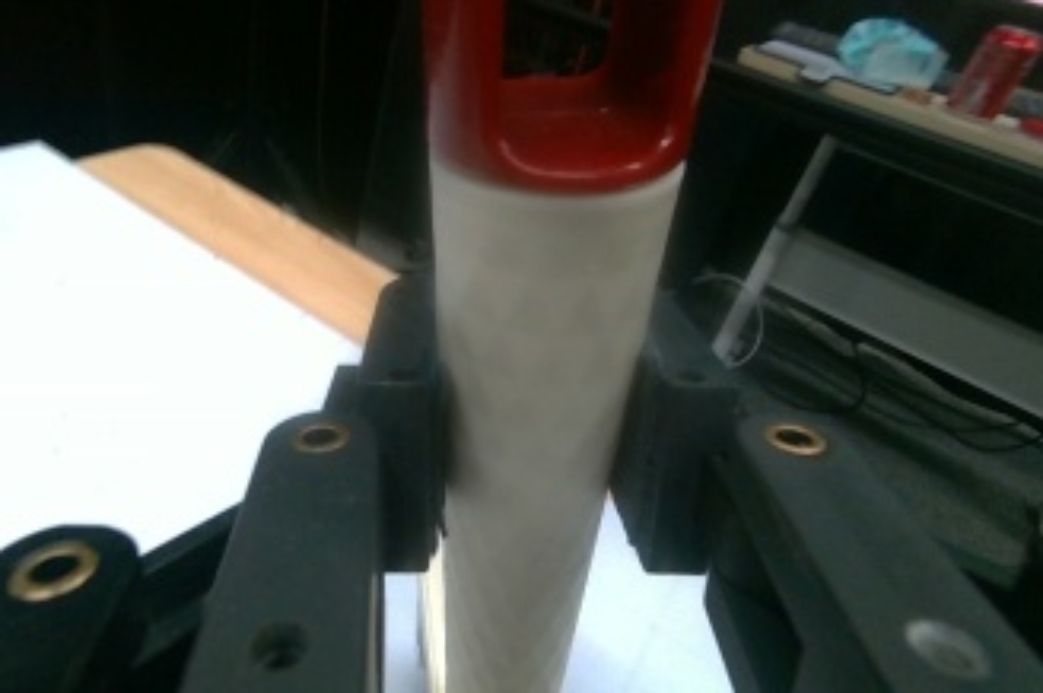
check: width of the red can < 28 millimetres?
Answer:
No.
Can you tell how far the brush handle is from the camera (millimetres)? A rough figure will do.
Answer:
77 millimetres.
